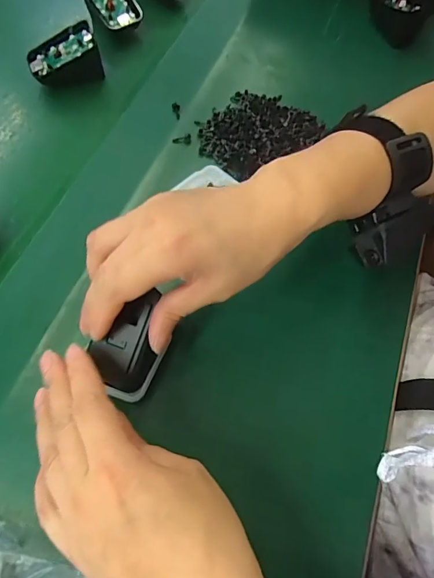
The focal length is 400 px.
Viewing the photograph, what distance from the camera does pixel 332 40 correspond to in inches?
17.36

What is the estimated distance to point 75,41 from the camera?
0.375 metres

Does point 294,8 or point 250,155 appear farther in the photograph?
point 294,8

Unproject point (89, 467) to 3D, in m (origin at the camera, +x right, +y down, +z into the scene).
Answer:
(-0.056, 0.079, 0.175)

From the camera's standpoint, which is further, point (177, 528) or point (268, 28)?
point (268, 28)

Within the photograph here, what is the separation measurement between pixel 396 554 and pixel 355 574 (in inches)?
2.69

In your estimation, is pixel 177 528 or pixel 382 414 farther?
pixel 382 414

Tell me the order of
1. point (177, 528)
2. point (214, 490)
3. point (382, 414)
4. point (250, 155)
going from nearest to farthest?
1. point (177, 528)
2. point (214, 490)
3. point (382, 414)
4. point (250, 155)

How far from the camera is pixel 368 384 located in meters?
0.308

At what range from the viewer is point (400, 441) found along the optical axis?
289 mm

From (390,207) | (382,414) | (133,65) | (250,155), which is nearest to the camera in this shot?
(390,207)

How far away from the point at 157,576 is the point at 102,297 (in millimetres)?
127

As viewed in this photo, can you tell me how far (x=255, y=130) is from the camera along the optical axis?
1.199 feet

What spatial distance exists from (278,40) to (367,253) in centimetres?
30.7

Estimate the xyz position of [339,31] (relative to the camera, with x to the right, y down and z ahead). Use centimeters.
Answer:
(13.6, -28.6, 44.2)

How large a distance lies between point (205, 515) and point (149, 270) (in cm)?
11.4

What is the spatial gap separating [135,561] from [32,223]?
10.23 inches

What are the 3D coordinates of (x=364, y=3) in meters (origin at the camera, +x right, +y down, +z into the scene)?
(0.177, -0.342, 0.477)

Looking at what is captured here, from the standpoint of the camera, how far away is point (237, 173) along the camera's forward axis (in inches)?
14.06

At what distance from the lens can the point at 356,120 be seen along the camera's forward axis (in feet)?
0.852

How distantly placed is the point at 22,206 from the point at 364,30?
1.349 feet

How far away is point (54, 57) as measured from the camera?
379mm

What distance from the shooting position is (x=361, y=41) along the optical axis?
44.7cm
